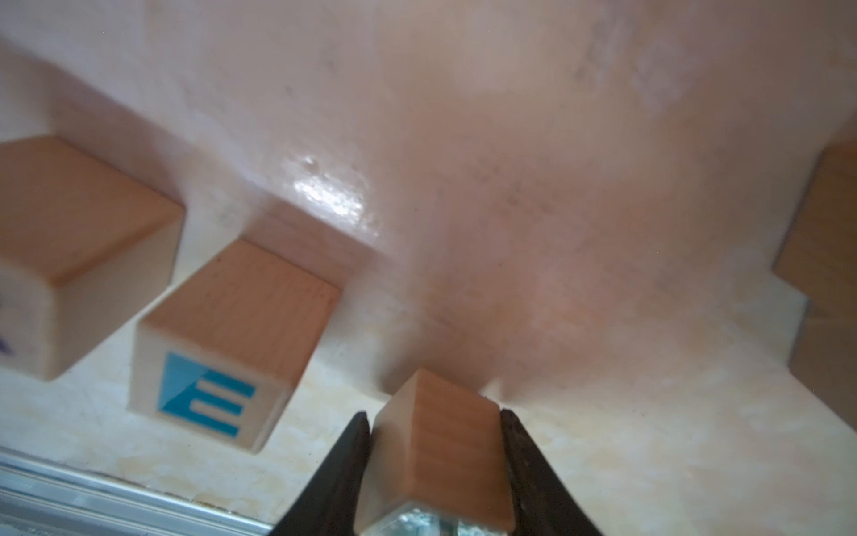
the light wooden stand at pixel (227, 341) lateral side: Left.
